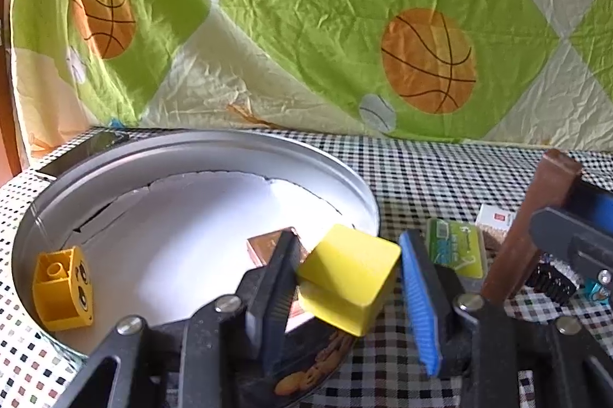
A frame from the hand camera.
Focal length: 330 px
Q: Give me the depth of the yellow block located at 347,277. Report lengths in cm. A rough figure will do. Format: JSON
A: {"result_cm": 10}
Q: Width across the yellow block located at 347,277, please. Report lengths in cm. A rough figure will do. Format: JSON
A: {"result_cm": 3}
